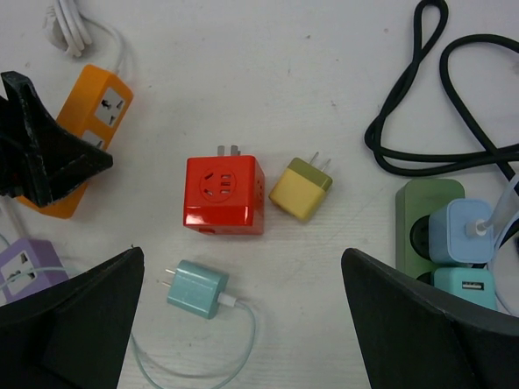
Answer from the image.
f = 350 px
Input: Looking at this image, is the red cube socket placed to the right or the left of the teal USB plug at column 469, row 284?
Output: left
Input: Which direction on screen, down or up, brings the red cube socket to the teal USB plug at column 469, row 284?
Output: down
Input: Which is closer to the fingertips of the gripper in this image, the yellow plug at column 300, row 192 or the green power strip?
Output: the yellow plug
